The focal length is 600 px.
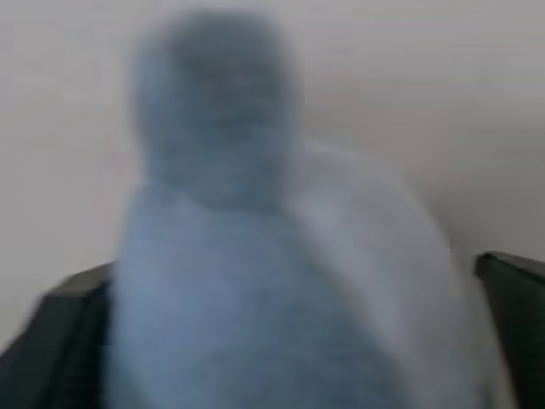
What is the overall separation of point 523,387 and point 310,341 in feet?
0.131

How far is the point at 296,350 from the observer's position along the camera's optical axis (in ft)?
0.209

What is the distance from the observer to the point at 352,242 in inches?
3.09

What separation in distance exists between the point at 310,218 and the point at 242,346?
2.0 centimetres

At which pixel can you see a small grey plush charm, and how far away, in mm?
[258, 359], 64 mm

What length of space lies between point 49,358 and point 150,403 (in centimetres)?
1.2

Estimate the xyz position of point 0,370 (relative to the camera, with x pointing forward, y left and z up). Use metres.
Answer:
(0.063, 0.030, -0.018)

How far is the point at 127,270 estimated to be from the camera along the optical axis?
75 millimetres

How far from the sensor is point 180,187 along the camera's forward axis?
0.079 m

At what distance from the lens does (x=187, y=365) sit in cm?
6.5

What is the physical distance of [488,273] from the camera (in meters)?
0.093

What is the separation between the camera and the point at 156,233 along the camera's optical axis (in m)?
0.078

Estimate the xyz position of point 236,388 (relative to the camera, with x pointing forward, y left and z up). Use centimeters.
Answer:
(6.3, 0.4, -2.0)

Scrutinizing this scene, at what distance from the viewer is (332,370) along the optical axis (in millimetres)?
63
